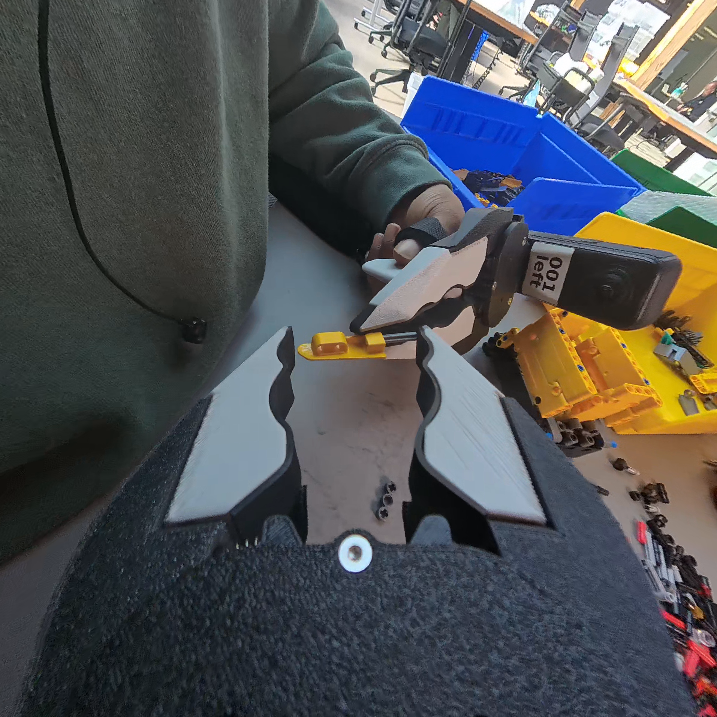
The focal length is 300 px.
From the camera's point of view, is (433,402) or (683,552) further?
(683,552)

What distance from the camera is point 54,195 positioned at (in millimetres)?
98

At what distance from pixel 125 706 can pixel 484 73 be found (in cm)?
462.0

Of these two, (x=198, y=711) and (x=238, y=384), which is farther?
(x=238, y=384)

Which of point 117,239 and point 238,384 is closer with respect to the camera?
point 238,384

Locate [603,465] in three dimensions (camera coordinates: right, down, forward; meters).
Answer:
(0.212, 0.093, 0.262)

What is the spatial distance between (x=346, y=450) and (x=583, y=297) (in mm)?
181

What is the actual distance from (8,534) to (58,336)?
8.4 centimetres

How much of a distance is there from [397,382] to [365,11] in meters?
5.633

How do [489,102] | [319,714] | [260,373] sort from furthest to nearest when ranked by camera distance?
[489,102], [260,373], [319,714]

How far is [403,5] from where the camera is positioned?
7.663ft

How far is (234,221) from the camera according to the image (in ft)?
0.595

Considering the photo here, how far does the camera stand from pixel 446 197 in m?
0.241

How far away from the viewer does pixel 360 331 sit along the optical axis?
0.452ft

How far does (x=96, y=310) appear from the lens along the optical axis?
119mm

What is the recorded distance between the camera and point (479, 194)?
47.0 centimetres

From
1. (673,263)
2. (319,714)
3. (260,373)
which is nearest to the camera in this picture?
(319,714)

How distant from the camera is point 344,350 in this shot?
0.450 feet

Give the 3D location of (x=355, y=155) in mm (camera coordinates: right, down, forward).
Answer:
(-3, -184, 273)

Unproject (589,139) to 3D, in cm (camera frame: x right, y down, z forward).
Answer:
(201.0, -190.2, 262.8)

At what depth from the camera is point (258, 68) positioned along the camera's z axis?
181mm

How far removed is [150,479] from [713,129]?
21.642ft

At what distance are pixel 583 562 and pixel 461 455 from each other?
0.028 metres
